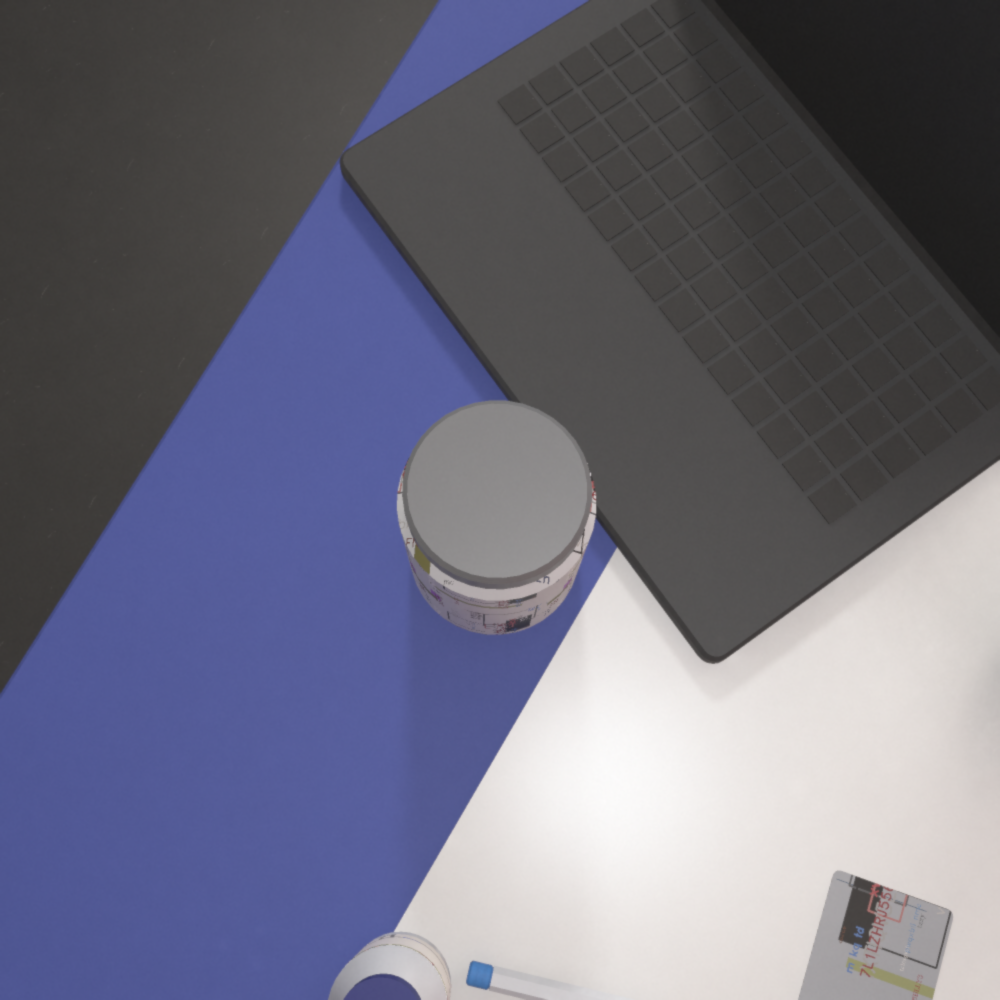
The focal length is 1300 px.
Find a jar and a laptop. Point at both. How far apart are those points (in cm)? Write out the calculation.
Jar: at (496, 515), depth ≈ 48.5 cm
Laptop: at (726, 273), depth ≈ 62.1 cm
Offset in the image plane ≈ 15.9 cm
Depth offset = 62.1 - 48.5 = 13.6 cm
Straight-line distance = sqrt(offset in the image plane^2 + depth offset^2) = sqrt(15.9^2 + 13.6^2) = 20.9 cm
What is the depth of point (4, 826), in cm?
56.7
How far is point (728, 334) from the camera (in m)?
0.613
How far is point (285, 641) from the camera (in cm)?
58.9
